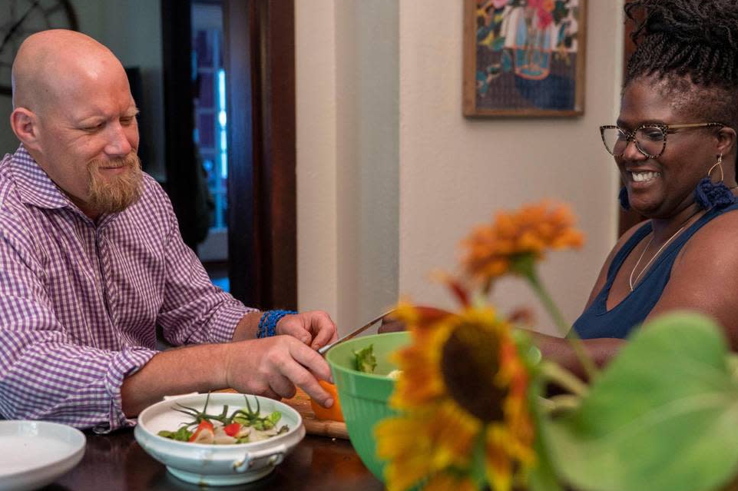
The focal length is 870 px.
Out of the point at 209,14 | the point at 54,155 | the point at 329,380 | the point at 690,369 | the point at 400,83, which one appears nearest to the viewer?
the point at 690,369

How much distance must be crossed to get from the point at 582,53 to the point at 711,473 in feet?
9.05

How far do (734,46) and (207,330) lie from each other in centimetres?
128

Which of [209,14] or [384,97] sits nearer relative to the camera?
[384,97]

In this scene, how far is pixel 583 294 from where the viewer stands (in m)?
3.11

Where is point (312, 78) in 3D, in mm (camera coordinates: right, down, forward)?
(-180, -535, 2789)

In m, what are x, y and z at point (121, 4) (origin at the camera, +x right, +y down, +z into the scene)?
(-1.60, -1.56, 5.67)

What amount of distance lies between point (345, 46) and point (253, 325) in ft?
3.86

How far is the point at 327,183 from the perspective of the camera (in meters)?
2.86

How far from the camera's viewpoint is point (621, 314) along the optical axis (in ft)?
5.35

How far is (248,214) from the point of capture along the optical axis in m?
2.79

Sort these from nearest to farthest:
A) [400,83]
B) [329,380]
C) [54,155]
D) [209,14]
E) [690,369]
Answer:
[690,369], [329,380], [54,155], [400,83], [209,14]

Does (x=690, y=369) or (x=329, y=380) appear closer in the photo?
(x=690, y=369)

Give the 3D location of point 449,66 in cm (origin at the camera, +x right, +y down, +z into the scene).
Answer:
(25, -56, 272)

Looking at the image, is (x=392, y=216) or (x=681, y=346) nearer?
(x=681, y=346)

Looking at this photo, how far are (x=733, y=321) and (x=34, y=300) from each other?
1154 mm

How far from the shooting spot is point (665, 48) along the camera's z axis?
1584 mm

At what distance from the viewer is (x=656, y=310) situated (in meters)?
1.46

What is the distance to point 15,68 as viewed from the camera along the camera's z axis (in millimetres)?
1795

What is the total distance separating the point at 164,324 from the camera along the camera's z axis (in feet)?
6.82

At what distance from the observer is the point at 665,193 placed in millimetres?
1601

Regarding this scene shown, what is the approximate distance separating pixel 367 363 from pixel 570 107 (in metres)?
2.05

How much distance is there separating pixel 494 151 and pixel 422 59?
1.32 ft
